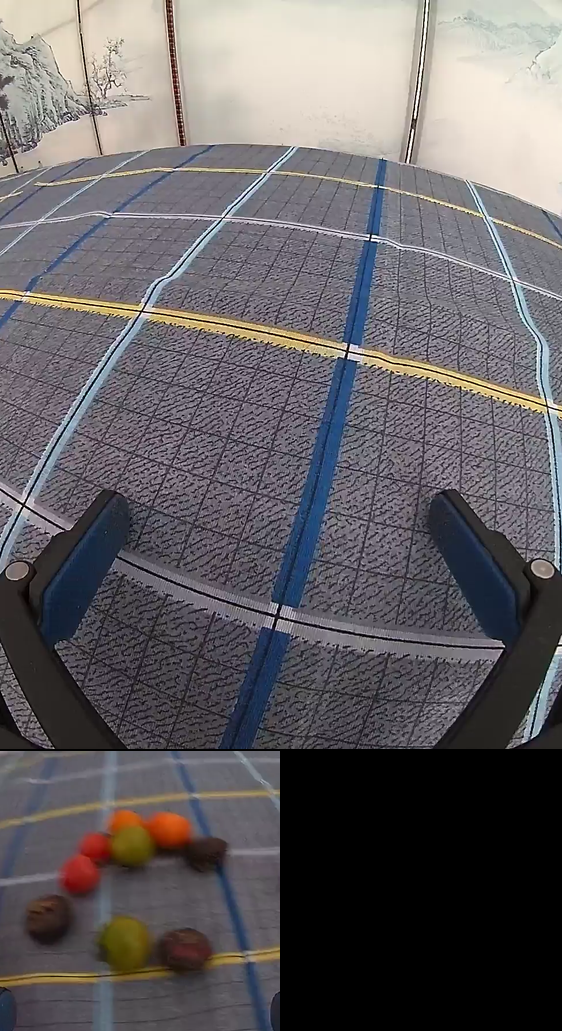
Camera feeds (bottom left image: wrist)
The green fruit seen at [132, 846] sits 12.2 inches from the camera.
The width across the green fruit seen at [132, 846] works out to 1.9 inches.
